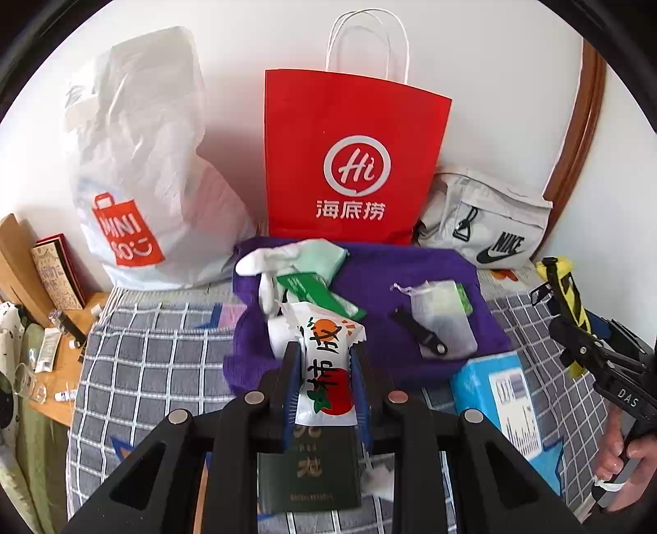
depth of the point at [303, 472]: 15.2 centimeters.
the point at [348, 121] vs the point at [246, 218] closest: The point at [348, 121].
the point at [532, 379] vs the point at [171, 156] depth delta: 9.5 centimeters.
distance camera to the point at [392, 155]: 28.0 centimeters.
